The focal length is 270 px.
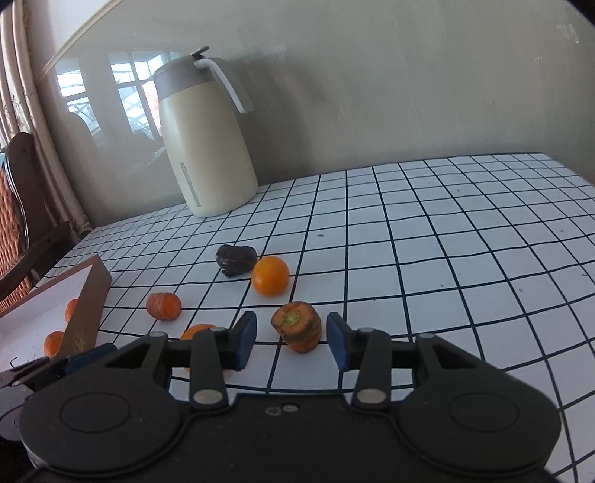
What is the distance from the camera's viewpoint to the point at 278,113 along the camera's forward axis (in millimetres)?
467

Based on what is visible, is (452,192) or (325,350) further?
(452,192)

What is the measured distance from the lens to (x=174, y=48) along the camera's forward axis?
0.412 meters

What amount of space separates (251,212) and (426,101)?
0.367 meters

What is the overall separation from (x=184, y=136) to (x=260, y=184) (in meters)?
0.204

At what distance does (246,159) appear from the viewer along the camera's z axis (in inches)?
17.34

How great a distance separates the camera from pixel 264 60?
41.3cm

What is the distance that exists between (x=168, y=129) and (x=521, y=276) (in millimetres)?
494

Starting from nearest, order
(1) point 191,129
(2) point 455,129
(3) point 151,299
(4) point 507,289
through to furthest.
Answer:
(4) point 507,289 → (3) point 151,299 → (1) point 191,129 → (2) point 455,129

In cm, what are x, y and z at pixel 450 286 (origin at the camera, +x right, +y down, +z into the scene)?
(12.8, 2.7, 19.5)

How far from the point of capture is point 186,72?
0.334 meters

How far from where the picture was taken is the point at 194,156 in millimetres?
394

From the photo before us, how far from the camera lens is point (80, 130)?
54.4cm

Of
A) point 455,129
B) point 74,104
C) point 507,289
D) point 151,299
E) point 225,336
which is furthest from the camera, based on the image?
point 74,104

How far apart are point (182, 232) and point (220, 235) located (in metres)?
0.100

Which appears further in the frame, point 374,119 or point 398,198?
point 374,119

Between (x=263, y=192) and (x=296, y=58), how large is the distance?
0.255 metres

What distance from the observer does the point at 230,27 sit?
38.0 cm

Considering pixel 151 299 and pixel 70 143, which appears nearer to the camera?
pixel 151 299

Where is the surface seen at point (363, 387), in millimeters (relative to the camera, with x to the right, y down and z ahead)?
(18, 33, 60)

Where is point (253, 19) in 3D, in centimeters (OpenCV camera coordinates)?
(-6.9, -42.3, 36.6)

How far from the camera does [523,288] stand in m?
0.162

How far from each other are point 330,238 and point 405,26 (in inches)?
15.96
